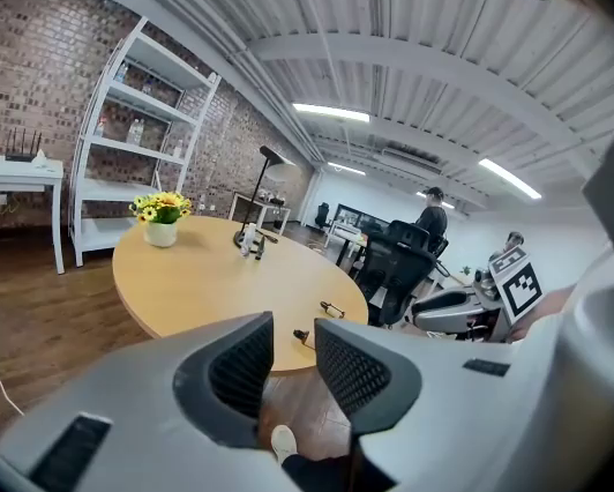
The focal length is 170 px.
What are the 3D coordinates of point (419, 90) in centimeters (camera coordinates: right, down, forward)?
(156.4, -201.6, 158.7)

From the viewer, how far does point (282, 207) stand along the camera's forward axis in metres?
3.672

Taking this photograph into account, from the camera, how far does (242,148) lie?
9.095 ft

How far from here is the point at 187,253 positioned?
0.515m

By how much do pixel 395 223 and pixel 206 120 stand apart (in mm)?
2703

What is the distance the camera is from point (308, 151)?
193.56 inches

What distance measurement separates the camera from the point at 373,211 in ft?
16.664

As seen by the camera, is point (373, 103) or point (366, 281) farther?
point (373, 103)

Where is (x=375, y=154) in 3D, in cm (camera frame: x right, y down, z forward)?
(171.1, -220.2, 378.3)

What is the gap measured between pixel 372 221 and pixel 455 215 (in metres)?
2.593

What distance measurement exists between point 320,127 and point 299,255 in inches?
164.94

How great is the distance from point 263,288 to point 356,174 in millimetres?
5424

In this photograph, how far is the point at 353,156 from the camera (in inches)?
180.45

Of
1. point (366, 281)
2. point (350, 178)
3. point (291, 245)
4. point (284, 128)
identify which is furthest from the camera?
point (350, 178)

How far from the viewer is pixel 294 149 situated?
4.435 meters

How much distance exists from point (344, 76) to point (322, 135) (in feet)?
8.353

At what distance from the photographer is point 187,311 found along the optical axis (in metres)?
0.319

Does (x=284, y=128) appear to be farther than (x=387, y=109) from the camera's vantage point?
Yes

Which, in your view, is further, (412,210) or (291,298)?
(412,210)

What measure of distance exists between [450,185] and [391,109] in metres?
3.036

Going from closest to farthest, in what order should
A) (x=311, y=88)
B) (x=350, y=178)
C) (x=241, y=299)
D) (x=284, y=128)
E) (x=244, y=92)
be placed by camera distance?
1. (x=241, y=299)
2. (x=244, y=92)
3. (x=311, y=88)
4. (x=284, y=128)
5. (x=350, y=178)

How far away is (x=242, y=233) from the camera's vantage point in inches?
33.84

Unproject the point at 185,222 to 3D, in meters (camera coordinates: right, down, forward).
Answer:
(-0.592, -0.106, 0.731)
